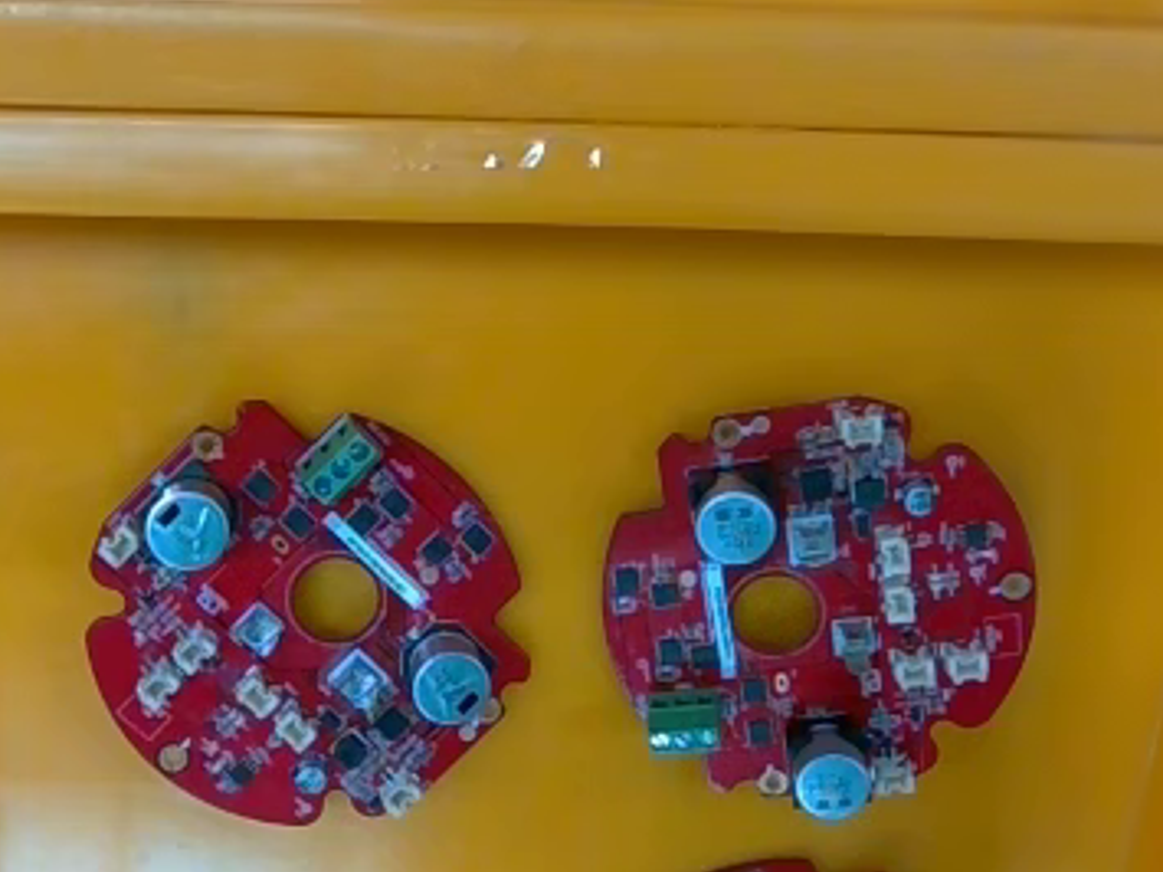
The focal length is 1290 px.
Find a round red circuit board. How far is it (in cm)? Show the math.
Position in the image: (918, 598)
Edges: (652, 509), (997, 704)
Apparent span = sqrt((997 - 652)^2 + (704 - 509)^2) = 396 px
Real span ≈ 8.7 cm
Depth = focal length * real span / apparent span = 1290 * 8.7 / 396 = 28.3 cm
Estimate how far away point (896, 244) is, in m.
0.261
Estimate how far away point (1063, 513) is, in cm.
28.1
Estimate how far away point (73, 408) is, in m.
0.269
